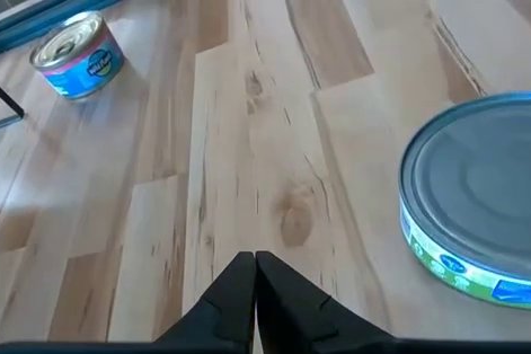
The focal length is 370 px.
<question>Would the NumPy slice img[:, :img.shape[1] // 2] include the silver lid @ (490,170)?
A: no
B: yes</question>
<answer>A: no</answer>
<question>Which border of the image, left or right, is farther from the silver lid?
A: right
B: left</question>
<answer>B: left</answer>
